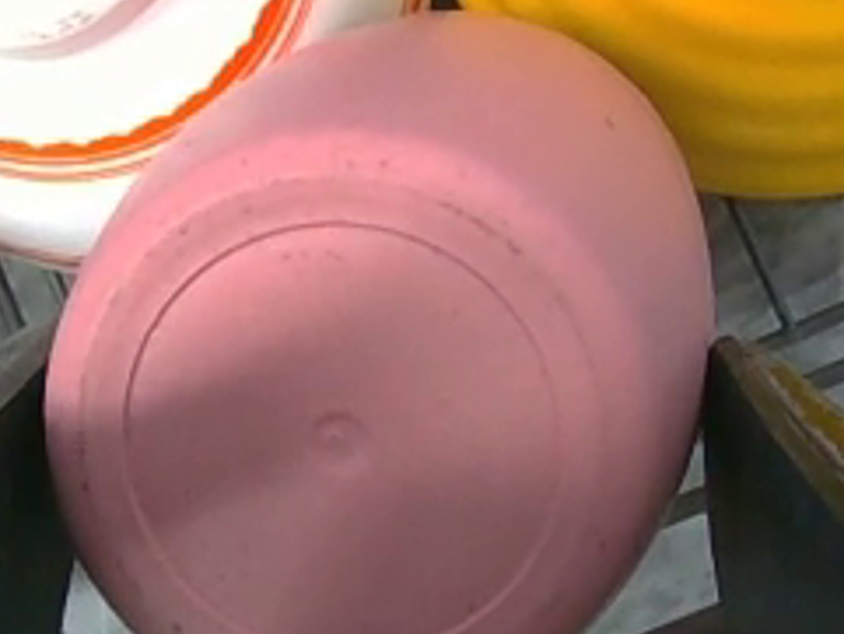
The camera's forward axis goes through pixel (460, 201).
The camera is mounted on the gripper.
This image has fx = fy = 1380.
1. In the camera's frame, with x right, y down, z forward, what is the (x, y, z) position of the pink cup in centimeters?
(-0.6, 1.0, 11.5)
